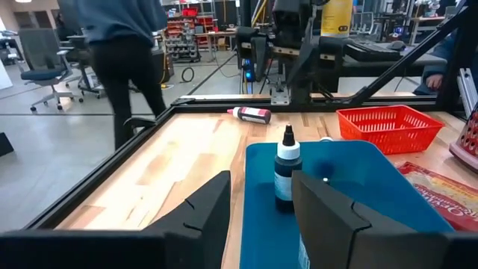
To center the gripper on the white label at (282,182), go left or right?
Answer:
right
How far ahead of your fingertips is the white label at (282,182), counting only the way the gripper faces? I need it in inches. Digits only.
Answer:
6.7
In image space from the wrist cam, does the gripper go up or down toward the white label at (282,182)?
Answer:
down
